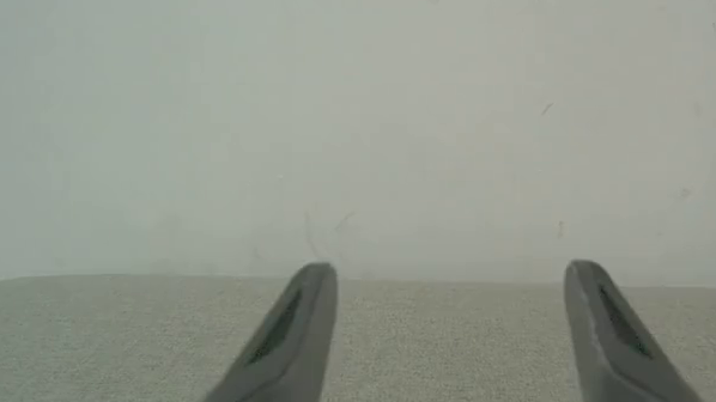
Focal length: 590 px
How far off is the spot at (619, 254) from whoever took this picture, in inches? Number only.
23.5
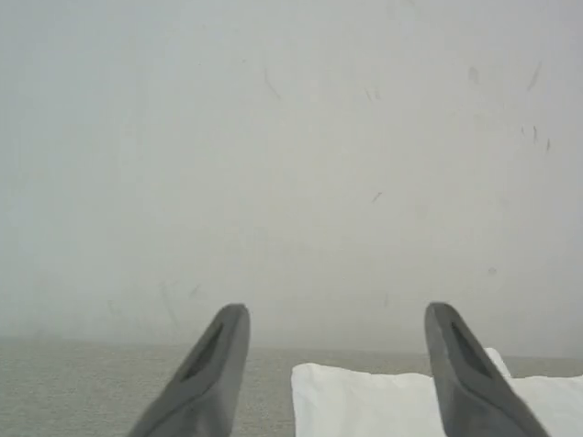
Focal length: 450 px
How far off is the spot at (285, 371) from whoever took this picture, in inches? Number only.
15.3
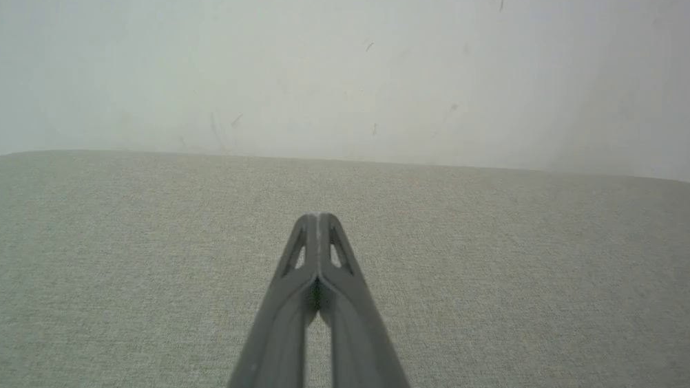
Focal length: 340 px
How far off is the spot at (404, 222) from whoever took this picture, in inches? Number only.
12.5
